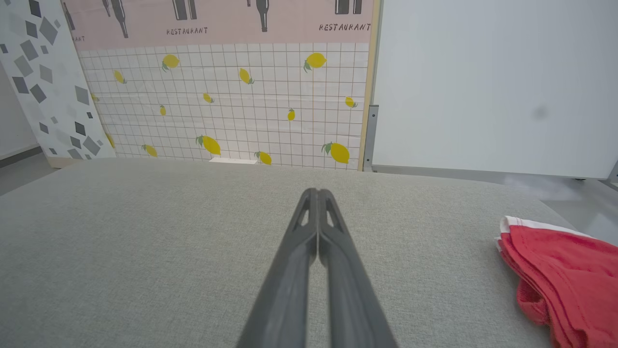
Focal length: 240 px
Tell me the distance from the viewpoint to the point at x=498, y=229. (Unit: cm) ~33.5 centimetres.
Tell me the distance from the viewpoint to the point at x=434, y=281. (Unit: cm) ~25.8 centimetres.
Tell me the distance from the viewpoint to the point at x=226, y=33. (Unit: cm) ~87.3 centimetres.
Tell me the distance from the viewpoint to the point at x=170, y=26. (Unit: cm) ~89.4 centimetres.
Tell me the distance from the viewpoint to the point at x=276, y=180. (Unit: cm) ~46.1 centimetres.
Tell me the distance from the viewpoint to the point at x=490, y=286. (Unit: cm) ~25.2 centimetres.
